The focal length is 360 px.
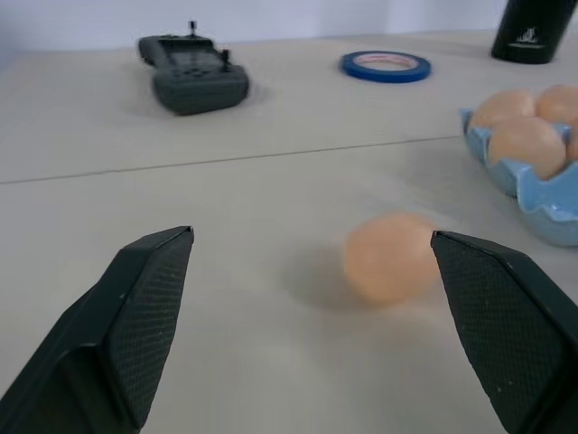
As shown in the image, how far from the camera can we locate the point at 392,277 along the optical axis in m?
0.150

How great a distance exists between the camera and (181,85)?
337 millimetres

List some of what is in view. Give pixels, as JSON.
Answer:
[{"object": "egg", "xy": [390, 255]}]

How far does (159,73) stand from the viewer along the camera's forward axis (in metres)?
0.351

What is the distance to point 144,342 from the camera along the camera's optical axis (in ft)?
0.223

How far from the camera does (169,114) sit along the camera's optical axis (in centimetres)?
35.2

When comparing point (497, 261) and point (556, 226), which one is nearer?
point (497, 261)

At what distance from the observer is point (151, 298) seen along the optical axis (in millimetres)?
71

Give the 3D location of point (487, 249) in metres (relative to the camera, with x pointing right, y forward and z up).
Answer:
(0.045, 0.078, -0.007)

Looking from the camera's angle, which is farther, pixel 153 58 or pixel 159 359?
pixel 153 58

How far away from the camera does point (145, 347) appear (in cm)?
6.8

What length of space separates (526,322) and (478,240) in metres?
0.028

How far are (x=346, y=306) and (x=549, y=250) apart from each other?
126 mm

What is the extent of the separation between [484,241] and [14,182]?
296 mm

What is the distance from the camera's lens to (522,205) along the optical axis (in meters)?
0.190

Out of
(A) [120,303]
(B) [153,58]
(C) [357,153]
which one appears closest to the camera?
(A) [120,303]

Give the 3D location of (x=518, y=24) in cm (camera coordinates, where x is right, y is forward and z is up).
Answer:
(30.4, 45.4, 25.5)

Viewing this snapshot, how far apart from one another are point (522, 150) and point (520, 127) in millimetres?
15
